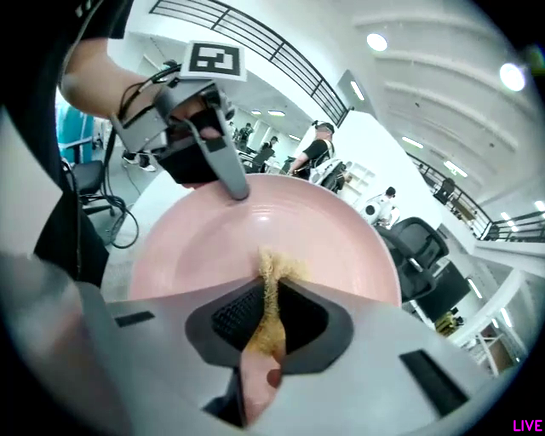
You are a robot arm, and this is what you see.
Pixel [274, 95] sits 9.0 feet from the camera.
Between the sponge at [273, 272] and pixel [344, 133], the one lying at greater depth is pixel [344, 133].
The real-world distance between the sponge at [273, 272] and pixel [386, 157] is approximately 12.8 feet.
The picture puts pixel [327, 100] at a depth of 9.6 feet.
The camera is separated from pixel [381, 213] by 6.3 feet.
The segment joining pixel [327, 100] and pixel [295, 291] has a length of 15.6 feet.
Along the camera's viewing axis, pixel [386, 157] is 7.8 feet out.
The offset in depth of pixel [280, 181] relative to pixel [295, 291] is 0.3 feet.
